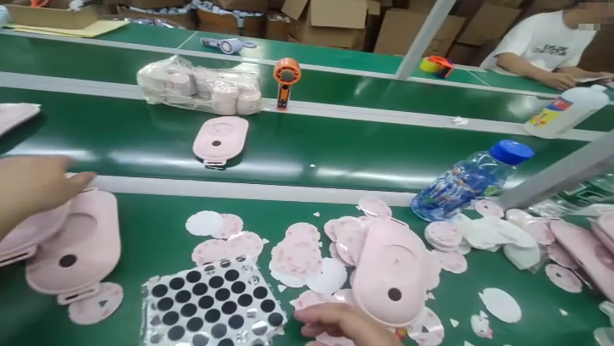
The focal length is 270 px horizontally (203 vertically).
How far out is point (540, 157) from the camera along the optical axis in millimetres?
936

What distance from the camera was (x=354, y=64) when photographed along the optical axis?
45.59 inches

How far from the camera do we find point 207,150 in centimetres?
49.0

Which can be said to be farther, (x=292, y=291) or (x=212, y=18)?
(x=212, y=18)

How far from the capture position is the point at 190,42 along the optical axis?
969mm

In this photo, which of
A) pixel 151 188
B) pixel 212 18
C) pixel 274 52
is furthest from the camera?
pixel 212 18

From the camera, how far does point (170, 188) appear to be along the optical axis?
44.6 centimetres

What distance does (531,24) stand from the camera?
1.223 m

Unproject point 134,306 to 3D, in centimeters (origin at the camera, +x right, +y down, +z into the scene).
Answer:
(-19.8, 20.2, 30.8)

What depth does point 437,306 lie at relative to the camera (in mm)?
364

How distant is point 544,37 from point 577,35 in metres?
0.147

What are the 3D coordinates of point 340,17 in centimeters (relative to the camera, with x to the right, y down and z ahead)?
(19.1, -119.0, 149.3)

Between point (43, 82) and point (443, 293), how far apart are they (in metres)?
0.921

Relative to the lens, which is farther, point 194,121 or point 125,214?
point 194,121

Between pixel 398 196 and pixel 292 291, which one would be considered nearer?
pixel 292 291

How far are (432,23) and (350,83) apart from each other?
3.997ft

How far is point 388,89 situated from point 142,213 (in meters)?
1.946

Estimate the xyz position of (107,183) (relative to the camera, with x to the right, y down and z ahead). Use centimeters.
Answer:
(-33.4, 2.3, 43.7)

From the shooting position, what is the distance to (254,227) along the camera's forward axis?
15.91 inches

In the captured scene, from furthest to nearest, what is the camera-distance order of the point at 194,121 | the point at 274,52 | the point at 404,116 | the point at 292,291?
the point at 274,52, the point at 404,116, the point at 194,121, the point at 292,291

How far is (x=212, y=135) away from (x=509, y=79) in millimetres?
1473

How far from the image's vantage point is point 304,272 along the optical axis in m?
0.365

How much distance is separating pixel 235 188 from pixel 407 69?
86.0cm
